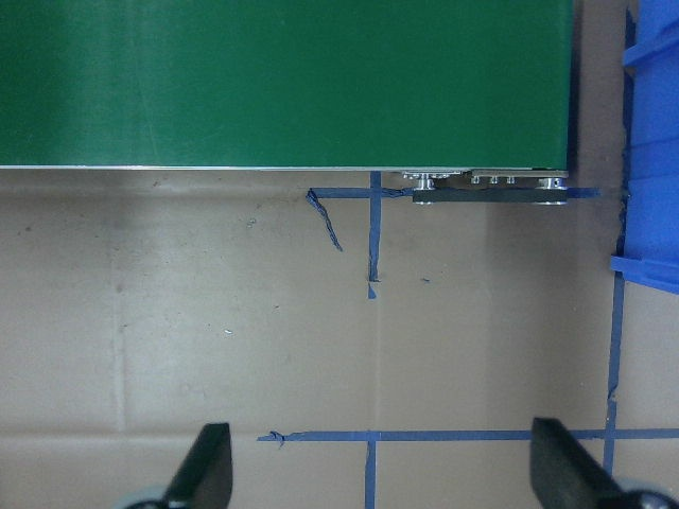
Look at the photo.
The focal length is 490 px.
**vertical gripper-frame offset to the blue bin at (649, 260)? A rough figure will do.**
Should be 24 mm up.

**Estimate the camera's range to the blue bin. A rough figure will do.**
Estimated at 415 mm.

**How far should you strafe to line up with the blue bin? A rough figure will do.**
Estimate: 247 mm right.

